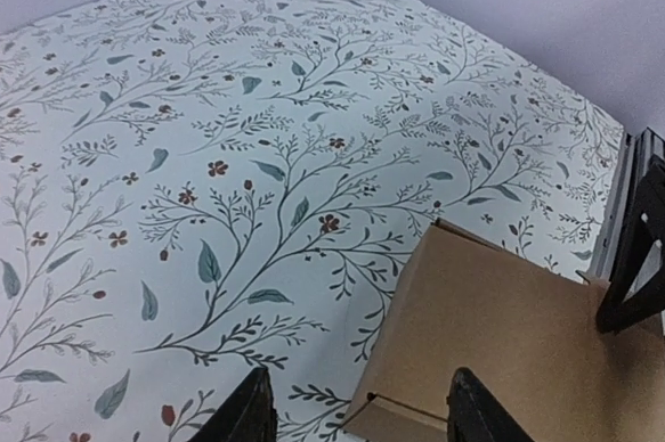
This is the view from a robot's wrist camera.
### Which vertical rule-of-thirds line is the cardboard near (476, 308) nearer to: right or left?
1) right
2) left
1

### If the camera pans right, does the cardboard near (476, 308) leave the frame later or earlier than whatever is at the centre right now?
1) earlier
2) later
2

